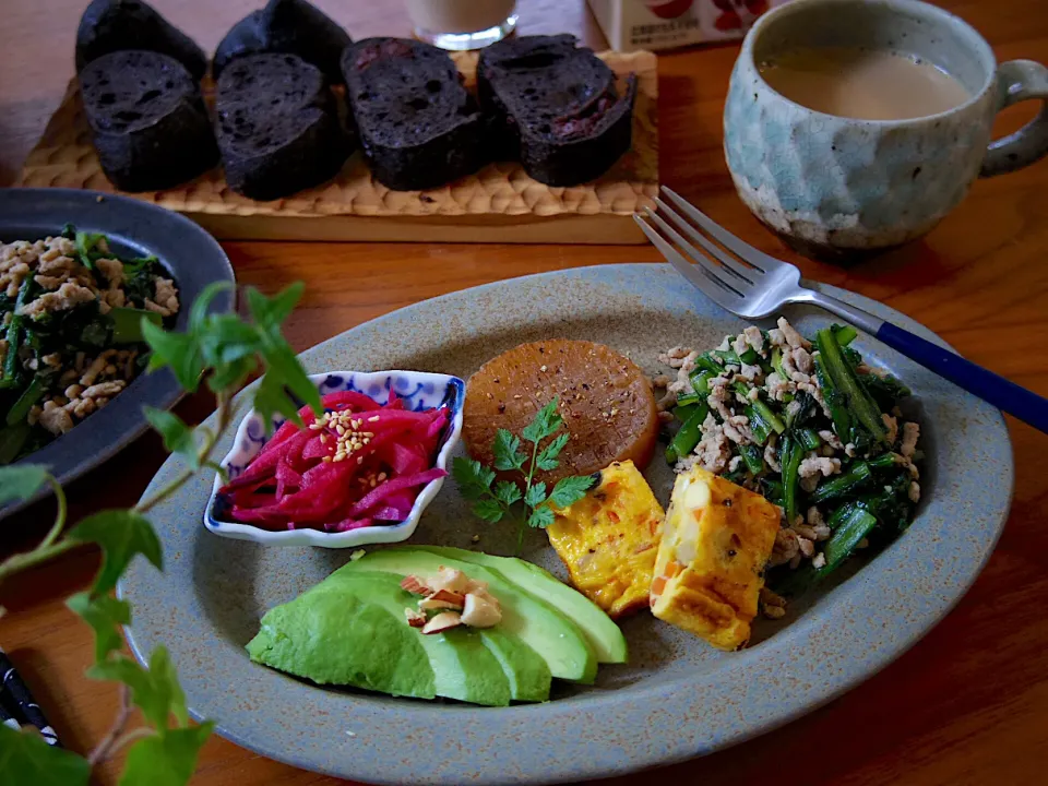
Query: the depth at the avocado slice seen at column 377, row 643?
Result: The depth is 15.2 in.
Query: In terms of distance to the camera, which is greater: the black charcoal bread slice seen at column 555, row 107 or the green herb garnish?
Result: That's the black charcoal bread slice.
Query: I want to know how far the green herb garnish seen at column 526, row 466 is from pixel column 99, row 92.
Result: About 10.3 in, straight-line.
Query: Camera distance of the blue and white floral dish?
Result: 17.7 in from the camera.
